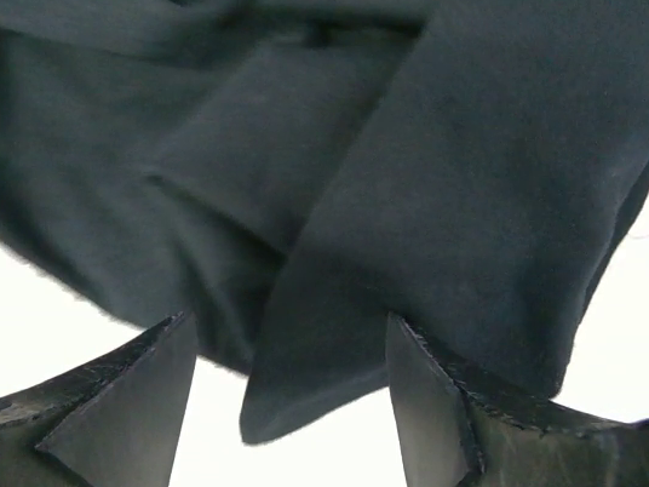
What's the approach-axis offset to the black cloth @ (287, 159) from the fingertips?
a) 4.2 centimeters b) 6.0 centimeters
a) 4.2 centimeters
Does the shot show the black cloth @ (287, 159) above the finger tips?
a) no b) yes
b) yes
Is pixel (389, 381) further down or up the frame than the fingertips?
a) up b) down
b) down
